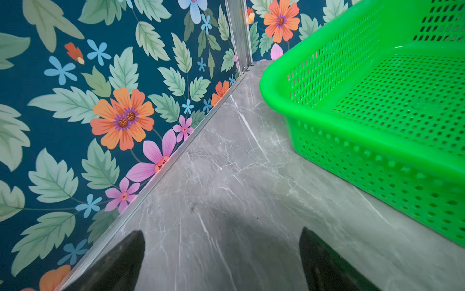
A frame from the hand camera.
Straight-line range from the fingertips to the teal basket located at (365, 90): 32.7 centimeters.
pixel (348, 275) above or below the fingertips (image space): Below.
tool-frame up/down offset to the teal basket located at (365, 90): 4.4 centimeters up.
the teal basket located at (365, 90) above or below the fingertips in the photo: Above.
